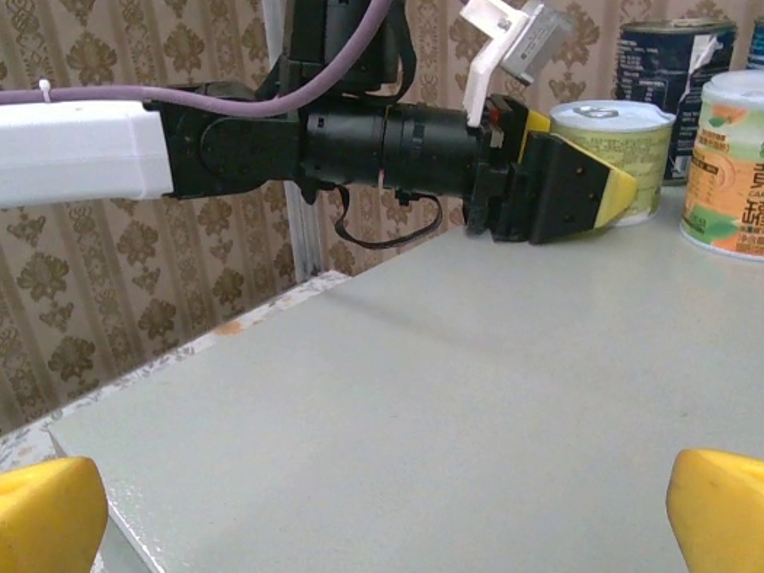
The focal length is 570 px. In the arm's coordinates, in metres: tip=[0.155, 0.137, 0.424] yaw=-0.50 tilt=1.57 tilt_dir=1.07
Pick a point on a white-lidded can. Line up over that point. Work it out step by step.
White-lidded can: pixel (761, 172)
Where the gripper would land: below the image
Gap right in the image ≈ 0.192 m
Gap up in the image ≈ 0.205 m
Image right, in the arm's axes = (cos(yaw), sin(yaw)) = (cos(-0.50), sin(-0.50)) = (0.878, -0.479)
Image up, in the arm's axes = (-sin(yaw), cos(yaw)) = (0.479, 0.878)
Move = gap right × image right + gap up × image up = 0.192 × (0.878, -0.479) + 0.205 × (0.479, 0.878) = (0.267, 0.088) m
Target = tip + move = (0.155, 0.137) + (0.267, 0.088) = (0.422, 0.225) m
Distance to move = √(0.267² + 0.088²) = 0.281 m
Lined up before moving (within 0.02 m)? 0.281 ≥ 0.02, so no
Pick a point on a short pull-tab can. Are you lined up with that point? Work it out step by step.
Short pull-tab can: pixel (616, 135)
Where the gripper would land: below the image
Gap right in the image ≈ 0.141 m
Gap up in the image ≈ 0.266 m
Image right, in the arm's axes = (cos(yaw), sin(yaw)) = (cos(-0.50), sin(-0.50)) = (0.878, -0.479)
Image up, in the arm's axes = (-sin(yaw), cos(yaw)) = (0.479, 0.878)
Move = gap right × image right + gap up × image up = 0.141 × (0.878, -0.479) + 0.266 × (0.479, 0.878) = (0.251, 0.166) m
Target = tip + move = (0.155, 0.137) + (0.251, 0.166) = (0.406, 0.303) m
Distance to move = √(0.251² + 0.166²) = 0.301 m
Lined up (within 0.02 m)? 0.301 ≥ 0.02, so no
